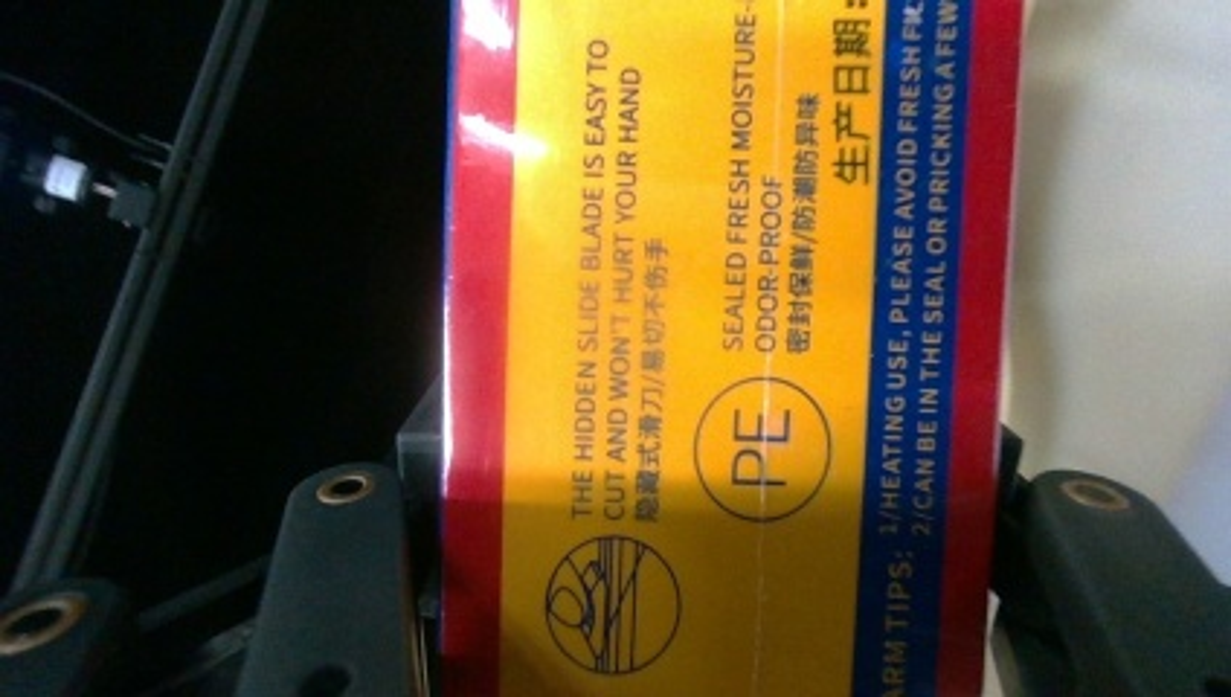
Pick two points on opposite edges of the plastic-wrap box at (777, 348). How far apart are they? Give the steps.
Real span ~ 5.8 cm
Opposite edges: (448, 348), (1000, 348)
Span in the image = 1000 - 448 = 552 px
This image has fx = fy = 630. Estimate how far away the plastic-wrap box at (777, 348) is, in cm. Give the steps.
Depth = focal length * real span / span in the image = 630 * 5.8 / 552 = 6.6 cm
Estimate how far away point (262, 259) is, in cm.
67.3
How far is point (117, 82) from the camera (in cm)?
60.2
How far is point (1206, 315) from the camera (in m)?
0.221
